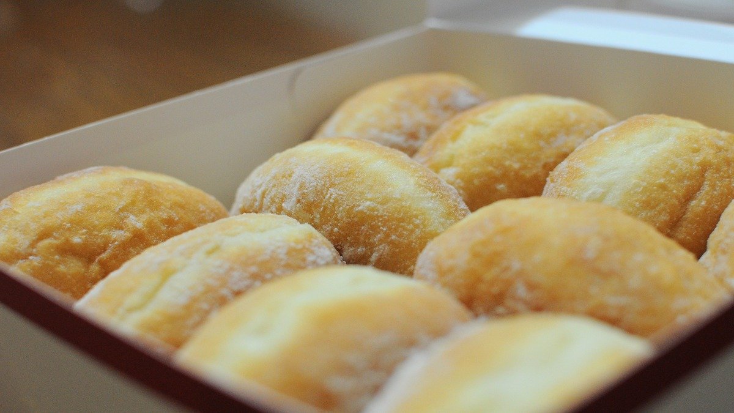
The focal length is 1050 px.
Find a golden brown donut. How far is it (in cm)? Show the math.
Pixel: (571, 265)
Edges: (428, 245), (725, 289)
Apparent size = √((725 − 428)² + (289 − 245)²) = 300 px
True size ≈ 8.5 cm
Depth = focal length × true size ÷ apparent size = 1050 × 8.5 ÷ 300 = 29.8 cm
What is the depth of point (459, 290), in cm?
30.7
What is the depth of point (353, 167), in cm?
37.4
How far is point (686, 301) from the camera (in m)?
0.289
